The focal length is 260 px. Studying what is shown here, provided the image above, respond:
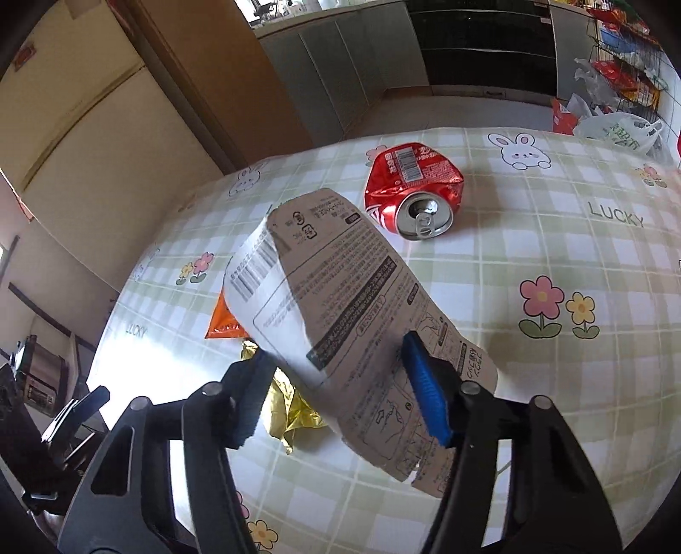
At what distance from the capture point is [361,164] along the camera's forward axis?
34.5 cm

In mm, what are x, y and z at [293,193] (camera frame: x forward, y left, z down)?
(362, 68, -114)

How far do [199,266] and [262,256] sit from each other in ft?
1.047

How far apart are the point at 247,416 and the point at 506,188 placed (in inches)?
11.88

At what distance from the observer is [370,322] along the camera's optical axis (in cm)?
10.8

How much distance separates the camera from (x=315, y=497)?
14.1cm

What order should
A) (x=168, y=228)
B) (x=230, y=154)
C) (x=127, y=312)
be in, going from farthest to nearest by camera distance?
(x=230, y=154) > (x=168, y=228) > (x=127, y=312)

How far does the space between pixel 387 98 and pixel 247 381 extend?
6.611 feet

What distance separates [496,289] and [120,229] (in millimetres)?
754

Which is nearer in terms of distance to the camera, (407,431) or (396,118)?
(407,431)

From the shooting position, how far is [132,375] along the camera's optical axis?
0.284m

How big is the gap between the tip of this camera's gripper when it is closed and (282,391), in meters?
0.091

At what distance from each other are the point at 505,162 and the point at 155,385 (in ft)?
1.735

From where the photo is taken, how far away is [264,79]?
667 mm

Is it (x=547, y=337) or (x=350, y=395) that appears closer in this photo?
(x=350, y=395)

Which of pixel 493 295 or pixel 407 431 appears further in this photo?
pixel 493 295

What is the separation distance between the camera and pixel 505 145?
273 millimetres

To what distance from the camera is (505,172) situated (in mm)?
247

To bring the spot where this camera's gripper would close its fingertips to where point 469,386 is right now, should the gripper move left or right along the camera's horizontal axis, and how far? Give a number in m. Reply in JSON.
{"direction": "right", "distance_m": 0.042}

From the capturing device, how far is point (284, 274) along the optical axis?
3.58 inches

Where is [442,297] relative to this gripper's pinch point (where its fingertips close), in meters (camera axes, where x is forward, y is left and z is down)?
(0.070, -0.080, -0.017)

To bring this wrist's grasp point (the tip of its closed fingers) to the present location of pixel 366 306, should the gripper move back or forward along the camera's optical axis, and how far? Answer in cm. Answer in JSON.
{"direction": "back", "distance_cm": 1.9}

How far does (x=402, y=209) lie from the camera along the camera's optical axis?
204 mm

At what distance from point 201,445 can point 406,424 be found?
0.084m

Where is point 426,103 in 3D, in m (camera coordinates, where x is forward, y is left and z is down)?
(1.404, -0.566, -1.122)

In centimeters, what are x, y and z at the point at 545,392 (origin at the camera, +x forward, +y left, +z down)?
(12.7, -14.3, 8.3)

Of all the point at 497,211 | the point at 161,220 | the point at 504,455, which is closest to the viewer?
the point at 504,455
